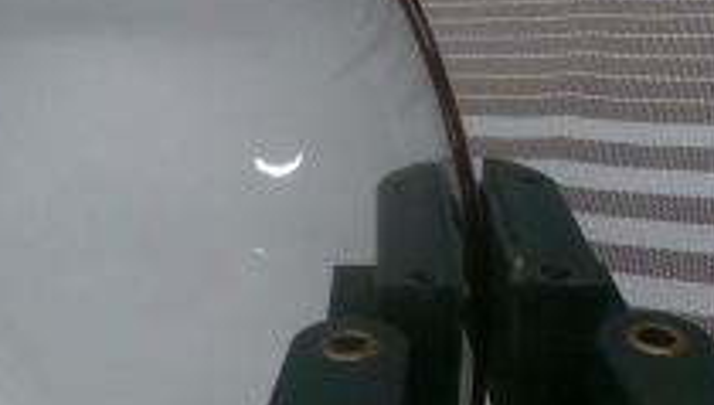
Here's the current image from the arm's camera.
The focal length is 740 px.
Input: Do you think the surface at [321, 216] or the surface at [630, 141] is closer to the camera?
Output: the surface at [321, 216]
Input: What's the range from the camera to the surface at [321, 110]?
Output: 13.2 centimeters
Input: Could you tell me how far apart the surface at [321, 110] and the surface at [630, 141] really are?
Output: 18.0 centimeters
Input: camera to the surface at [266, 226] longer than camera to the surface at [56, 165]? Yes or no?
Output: no
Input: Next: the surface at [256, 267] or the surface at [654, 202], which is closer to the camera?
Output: the surface at [256, 267]
